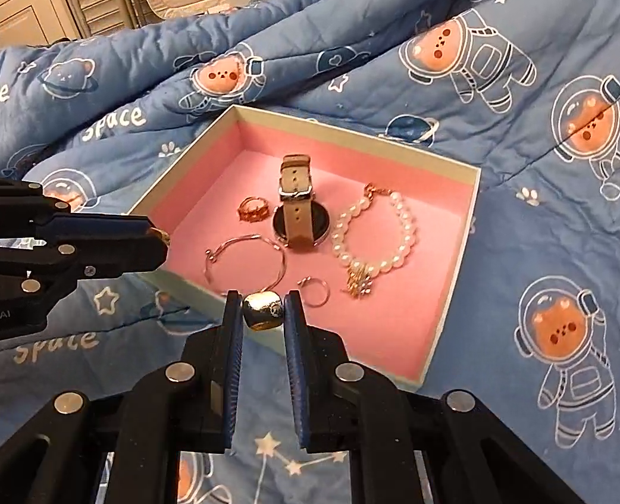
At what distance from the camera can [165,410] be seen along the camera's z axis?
6.8 cm

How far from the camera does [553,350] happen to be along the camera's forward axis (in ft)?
0.642

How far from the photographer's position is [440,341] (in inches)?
8.30

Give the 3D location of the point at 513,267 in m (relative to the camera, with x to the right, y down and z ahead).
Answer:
(0.146, 0.015, 0.234)

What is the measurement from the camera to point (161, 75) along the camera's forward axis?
0.307 m

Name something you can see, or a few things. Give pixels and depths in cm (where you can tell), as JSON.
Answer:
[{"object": "pink floor", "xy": [403, 324], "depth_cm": 22.1}, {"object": "chunky gold ring", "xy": [262, 310]}, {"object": "small hoop", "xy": [312, 290]}, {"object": "watch", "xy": [298, 210], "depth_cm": 22.0}, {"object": "thin bangle", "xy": [246, 260]}, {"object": "pearl bracelet", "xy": [380, 239]}]

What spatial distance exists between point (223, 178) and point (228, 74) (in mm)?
101

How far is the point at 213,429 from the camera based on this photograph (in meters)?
0.070

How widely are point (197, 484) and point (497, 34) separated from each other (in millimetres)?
359

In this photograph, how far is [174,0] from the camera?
90.3 cm

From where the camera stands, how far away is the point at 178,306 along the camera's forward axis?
9.26 inches

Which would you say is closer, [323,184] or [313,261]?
[313,261]

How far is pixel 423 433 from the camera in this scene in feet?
0.236

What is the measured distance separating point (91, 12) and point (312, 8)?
51.83 inches

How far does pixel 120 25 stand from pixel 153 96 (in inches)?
46.63

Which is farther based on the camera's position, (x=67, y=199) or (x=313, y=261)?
(x=67, y=199)

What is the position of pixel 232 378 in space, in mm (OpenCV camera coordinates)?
(-18, 32, 85)

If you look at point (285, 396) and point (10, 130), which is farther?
point (10, 130)
